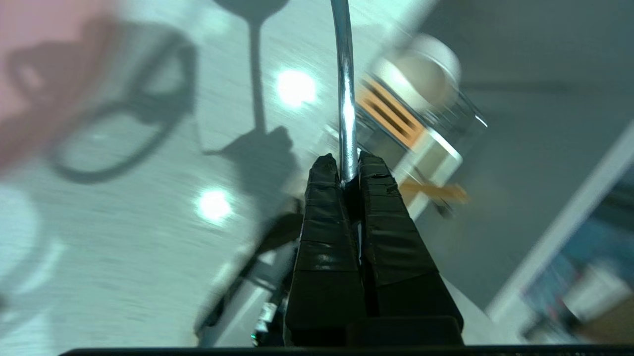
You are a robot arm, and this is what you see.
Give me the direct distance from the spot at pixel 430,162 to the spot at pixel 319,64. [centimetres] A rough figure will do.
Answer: 27 centimeters
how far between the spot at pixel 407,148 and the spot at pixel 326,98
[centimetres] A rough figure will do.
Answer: 19 centimeters
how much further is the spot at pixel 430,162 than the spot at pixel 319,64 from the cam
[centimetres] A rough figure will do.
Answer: 12 centimeters
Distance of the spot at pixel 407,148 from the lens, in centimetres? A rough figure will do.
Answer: 56 centimeters
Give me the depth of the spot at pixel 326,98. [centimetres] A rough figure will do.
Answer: 45 centimeters
